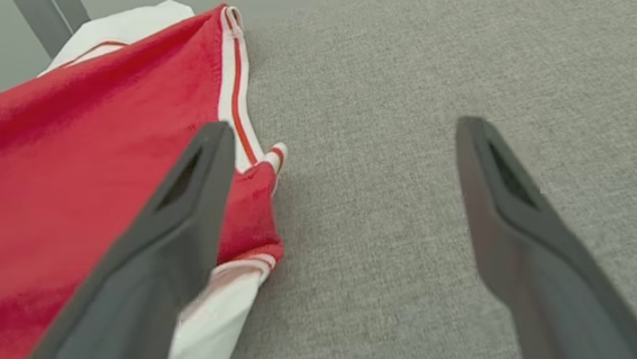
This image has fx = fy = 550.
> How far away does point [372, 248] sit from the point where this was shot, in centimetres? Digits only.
21.1
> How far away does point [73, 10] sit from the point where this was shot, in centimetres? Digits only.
69.2
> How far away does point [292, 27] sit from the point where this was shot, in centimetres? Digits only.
35.7
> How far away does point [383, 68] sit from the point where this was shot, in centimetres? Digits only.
29.3
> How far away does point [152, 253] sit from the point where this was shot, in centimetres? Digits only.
8.0
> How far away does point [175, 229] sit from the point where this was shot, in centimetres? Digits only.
8.4
